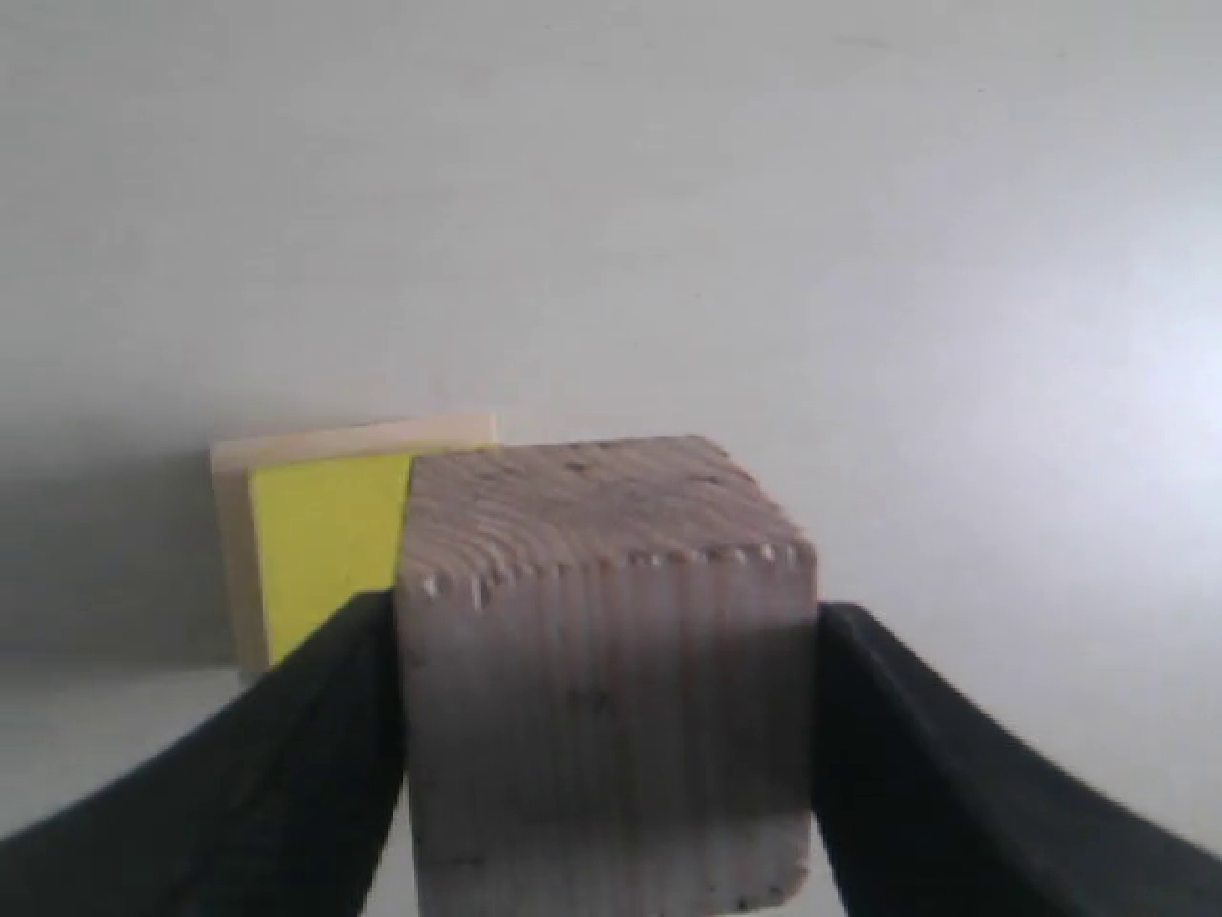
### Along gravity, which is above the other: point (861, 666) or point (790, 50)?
Point (861, 666).

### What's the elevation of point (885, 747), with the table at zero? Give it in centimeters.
27.9 centimeters.

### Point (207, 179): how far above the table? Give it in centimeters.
0.0 centimeters.

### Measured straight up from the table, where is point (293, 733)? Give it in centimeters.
26.9 centimeters.

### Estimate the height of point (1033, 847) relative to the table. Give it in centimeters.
30.2 centimeters.

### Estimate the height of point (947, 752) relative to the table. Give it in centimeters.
28.9 centimeters.

